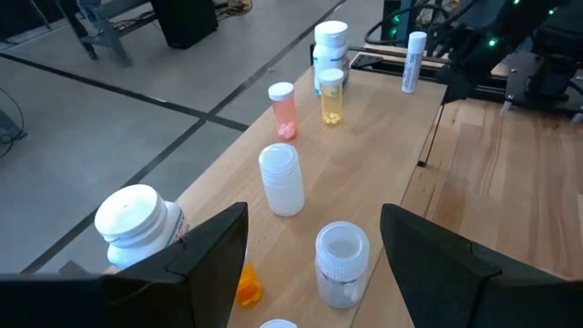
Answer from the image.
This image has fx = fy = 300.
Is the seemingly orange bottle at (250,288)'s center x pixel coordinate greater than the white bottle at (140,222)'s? yes
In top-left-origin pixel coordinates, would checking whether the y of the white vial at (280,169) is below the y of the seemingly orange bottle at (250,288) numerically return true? yes
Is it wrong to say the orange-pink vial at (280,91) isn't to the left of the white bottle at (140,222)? no
